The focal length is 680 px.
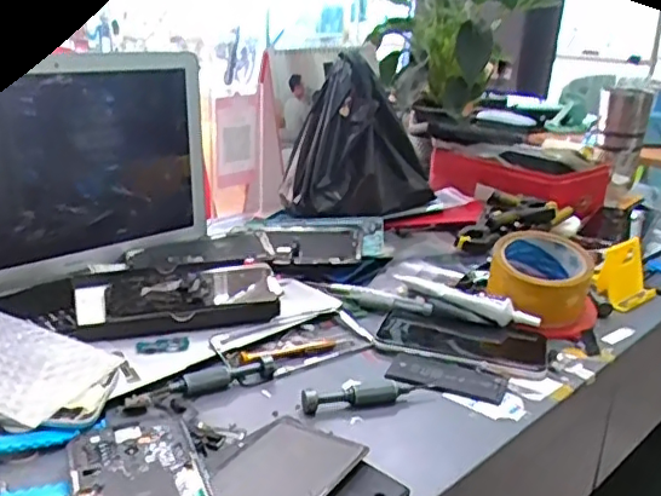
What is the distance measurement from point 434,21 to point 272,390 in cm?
81.3

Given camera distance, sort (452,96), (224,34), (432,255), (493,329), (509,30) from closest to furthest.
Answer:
(493,329), (432,255), (452,96), (509,30), (224,34)

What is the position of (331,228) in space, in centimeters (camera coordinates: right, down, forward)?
(0.1, -2.3, 79.4)

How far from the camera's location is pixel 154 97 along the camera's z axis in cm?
196.6

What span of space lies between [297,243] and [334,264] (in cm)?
4.7

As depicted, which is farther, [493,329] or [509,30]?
[509,30]

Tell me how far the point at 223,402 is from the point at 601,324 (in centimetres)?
38.4

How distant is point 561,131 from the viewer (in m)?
2.06

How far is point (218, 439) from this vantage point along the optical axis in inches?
18.33

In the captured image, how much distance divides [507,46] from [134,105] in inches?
44.35

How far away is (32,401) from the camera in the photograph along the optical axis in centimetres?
46.2

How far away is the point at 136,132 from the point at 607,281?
5.326 feet

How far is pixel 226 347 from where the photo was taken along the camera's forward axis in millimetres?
579

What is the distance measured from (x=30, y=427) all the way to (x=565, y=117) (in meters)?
2.02

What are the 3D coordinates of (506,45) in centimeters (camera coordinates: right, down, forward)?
(52.1, -60.0, 200.5)

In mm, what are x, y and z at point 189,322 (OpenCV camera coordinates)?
(-123, 65, 592)

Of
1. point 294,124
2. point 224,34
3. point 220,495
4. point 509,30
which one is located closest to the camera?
point 220,495

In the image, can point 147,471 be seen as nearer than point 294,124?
Yes

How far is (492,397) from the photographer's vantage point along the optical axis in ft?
1.74

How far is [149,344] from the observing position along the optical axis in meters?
0.57

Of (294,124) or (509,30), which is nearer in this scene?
(294,124)

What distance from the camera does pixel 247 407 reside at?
51.2cm

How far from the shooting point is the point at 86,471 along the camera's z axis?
402 mm
